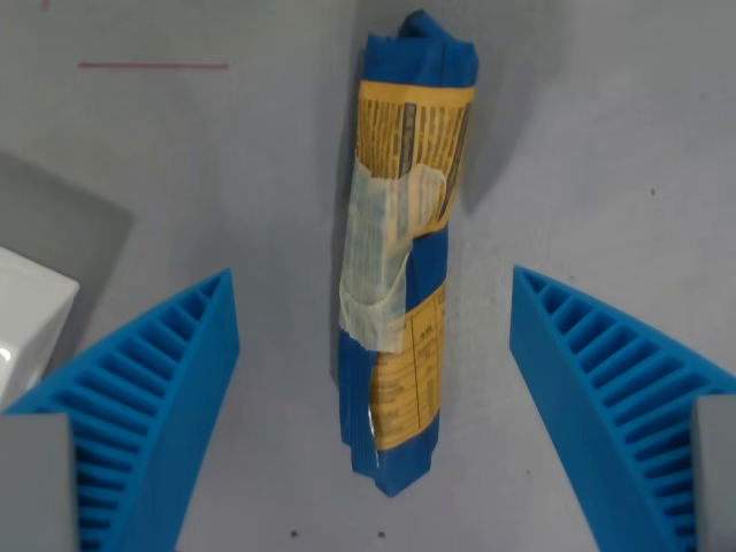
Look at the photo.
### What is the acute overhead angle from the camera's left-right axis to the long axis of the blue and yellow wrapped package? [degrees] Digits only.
88

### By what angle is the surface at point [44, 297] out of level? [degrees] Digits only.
89

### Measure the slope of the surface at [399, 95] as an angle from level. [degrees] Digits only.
42

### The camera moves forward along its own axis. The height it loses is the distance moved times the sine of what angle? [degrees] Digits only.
66

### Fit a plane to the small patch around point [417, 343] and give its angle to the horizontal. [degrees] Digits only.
48

